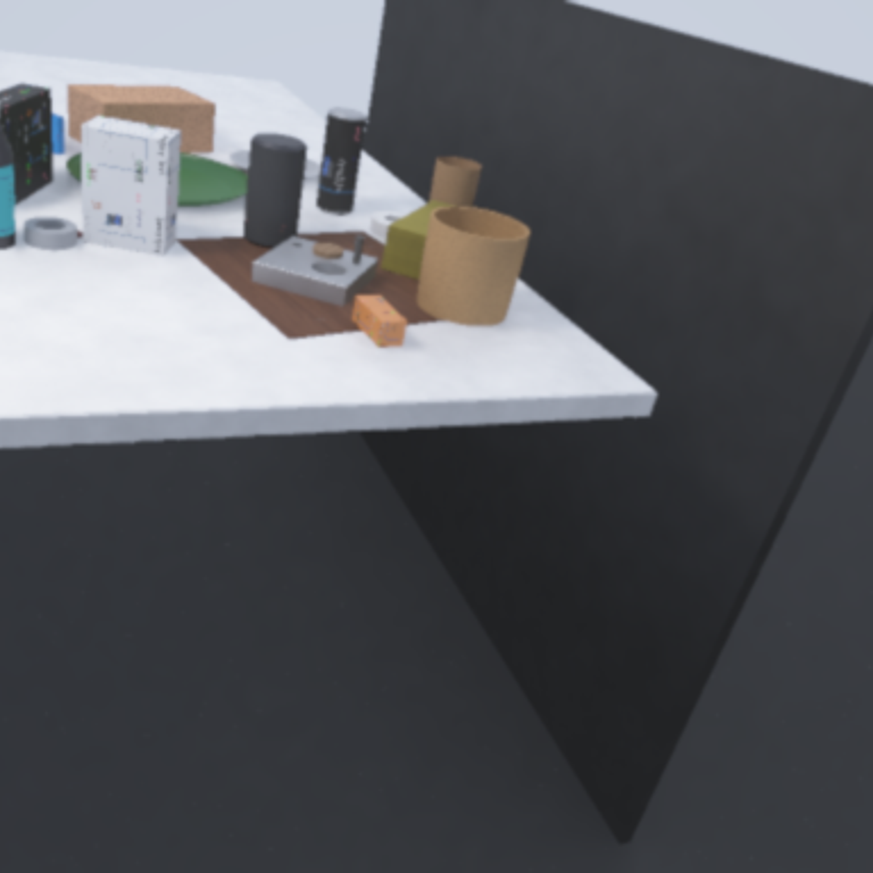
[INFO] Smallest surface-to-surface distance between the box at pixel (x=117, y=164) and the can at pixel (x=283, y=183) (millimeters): 84
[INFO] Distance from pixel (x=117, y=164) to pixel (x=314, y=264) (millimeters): 231
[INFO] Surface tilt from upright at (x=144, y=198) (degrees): 0
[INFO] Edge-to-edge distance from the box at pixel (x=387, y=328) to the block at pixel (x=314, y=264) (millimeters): 35
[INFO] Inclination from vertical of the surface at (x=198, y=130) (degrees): 0
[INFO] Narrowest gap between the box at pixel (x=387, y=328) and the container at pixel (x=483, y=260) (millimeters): 69
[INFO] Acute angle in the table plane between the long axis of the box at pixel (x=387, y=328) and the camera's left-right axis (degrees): 62
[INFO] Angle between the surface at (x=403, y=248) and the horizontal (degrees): 90
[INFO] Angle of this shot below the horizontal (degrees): 29
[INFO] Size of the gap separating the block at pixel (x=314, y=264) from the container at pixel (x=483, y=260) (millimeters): 59
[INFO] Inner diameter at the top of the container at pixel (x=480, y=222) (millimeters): 100
